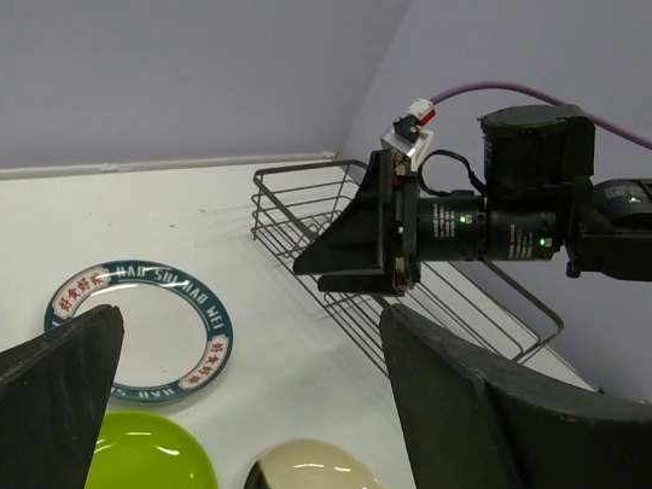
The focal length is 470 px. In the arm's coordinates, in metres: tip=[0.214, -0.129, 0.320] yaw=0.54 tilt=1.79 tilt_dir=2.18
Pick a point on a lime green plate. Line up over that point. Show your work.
Lime green plate: at (151, 483)
Going straight down, the gripper lands: below the picture
Offset right in the picture ≈ -0.001 m
Offset up in the picture ≈ 0.090 m
Picture right, in the arm's axes = (cos(yaw), sin(yaw)) = (cos(0.54), sin(0.54)) = (0.858, 0.514)
Picture up, in the arm's axes = (-sin(yaw), cos(yaw)) = (-0.514, 0.858)
Move = offset right × picture right + offset up × picture up = -0.001 × (0.858, 0.514) + 0.090 × (-0.514, 0.858) = (-0.047, 0.077) m
Goal = tip + move = (0.214, -0.129) + (-0.047, 0.077) = (0.167, -0.052) m
Distance to move = √((-0.047)² + 0.077²) = 0.090 m
Lined up before the move (within 0.02 m)? 0.090 ≥ 0.02, so no
